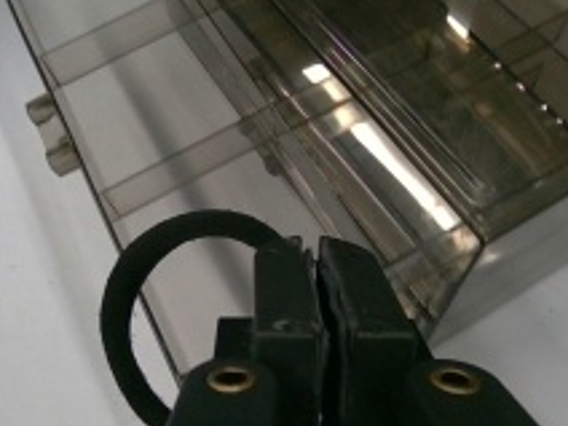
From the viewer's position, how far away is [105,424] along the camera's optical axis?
234 millimetres

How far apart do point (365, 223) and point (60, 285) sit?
0.482 feet

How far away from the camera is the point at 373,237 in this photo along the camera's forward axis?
222 millimetres

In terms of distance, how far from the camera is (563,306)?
0.827 feet

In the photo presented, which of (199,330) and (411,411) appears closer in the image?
(411,411)

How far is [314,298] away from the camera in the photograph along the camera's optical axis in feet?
0.277

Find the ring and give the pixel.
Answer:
[127, 296]

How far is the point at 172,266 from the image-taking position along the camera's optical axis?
0.888 ft

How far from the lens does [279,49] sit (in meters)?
0.226

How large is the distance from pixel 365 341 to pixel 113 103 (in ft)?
0.925

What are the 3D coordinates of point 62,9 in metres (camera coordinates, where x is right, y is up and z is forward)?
(-0.139, 0.128, 0.363)

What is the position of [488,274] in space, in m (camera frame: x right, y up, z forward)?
(0.065, -0.020, 0.188)

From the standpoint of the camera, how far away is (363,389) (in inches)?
2.91

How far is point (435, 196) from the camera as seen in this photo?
6.73 inches

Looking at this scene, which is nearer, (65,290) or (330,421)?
(330,421)

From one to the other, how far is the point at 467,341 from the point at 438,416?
19.6 cm

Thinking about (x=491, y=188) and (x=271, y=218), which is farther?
(x=271, y=218)
